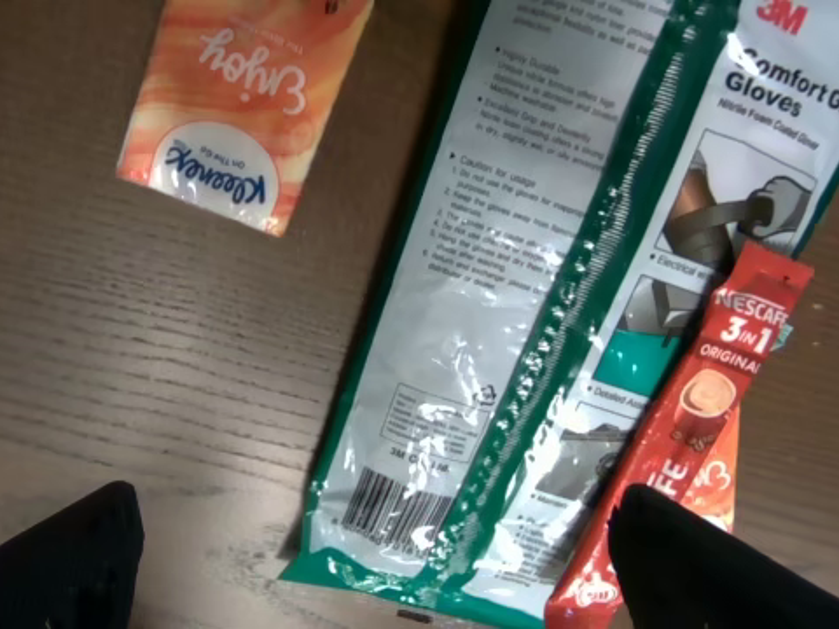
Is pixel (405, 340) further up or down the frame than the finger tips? Up.
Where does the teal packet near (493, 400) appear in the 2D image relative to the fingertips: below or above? Above.
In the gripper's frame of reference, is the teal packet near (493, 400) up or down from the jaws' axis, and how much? 4.3 centimetres down.
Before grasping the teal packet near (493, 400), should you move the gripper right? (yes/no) Yes.
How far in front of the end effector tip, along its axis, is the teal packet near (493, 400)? 9.6 centimetres.
